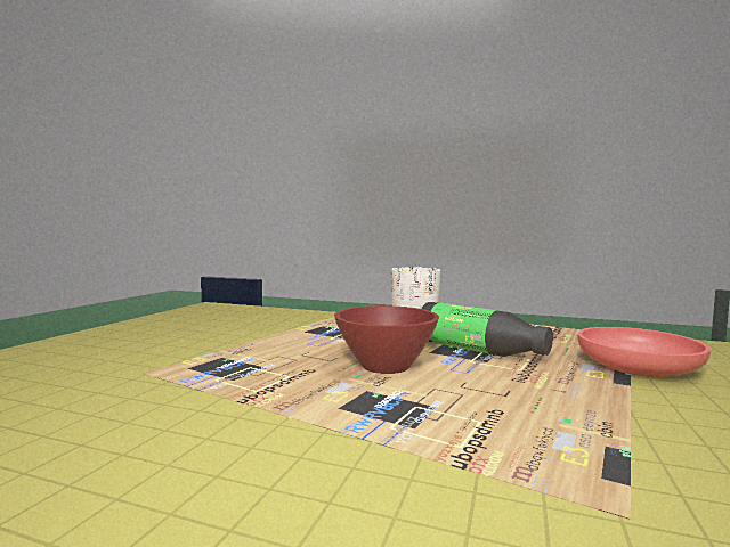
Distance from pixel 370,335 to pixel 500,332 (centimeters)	15.8
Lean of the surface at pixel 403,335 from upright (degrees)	21
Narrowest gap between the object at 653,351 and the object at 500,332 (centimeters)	2.6
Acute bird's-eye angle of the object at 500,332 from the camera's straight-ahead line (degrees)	50
